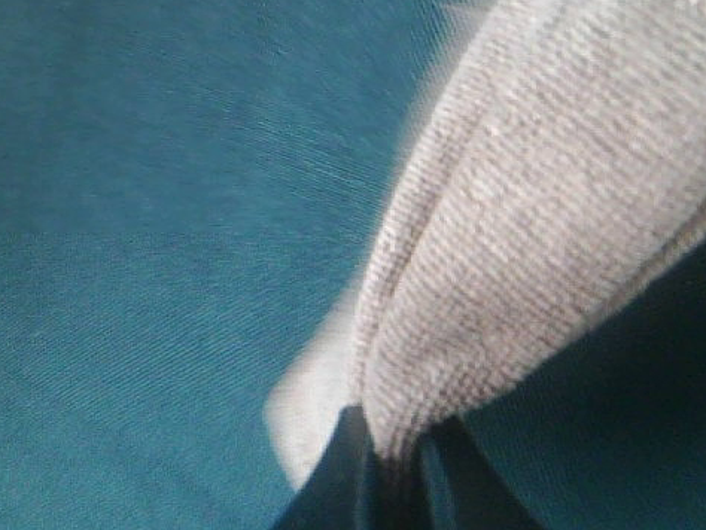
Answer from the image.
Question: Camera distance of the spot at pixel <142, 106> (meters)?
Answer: The camera is 0.325 m from the spot at pixel <142, 106>.

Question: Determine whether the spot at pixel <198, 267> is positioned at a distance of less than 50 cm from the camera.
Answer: yes

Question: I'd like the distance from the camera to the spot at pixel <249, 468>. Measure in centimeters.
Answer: Somewhere near 29.3 cm.

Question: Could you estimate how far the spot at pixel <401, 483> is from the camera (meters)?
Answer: 0.101 m.

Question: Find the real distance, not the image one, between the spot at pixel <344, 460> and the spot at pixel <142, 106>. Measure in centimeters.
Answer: Roughly 26.3 cm in a straight line.

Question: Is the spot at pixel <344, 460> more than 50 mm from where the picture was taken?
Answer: yes

